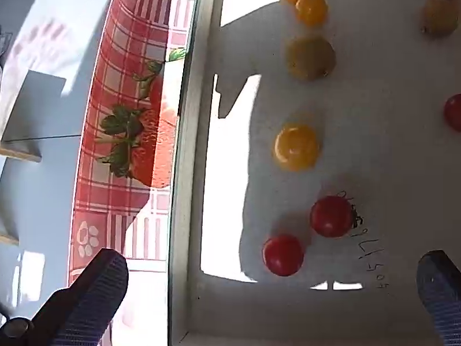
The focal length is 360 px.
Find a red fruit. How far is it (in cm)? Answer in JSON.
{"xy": [283, 252], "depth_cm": 17.1}
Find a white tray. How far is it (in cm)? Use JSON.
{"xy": [417, 179], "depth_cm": 19.2}
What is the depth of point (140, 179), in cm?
19.2
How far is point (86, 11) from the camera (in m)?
0.906
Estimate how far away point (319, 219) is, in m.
0.173
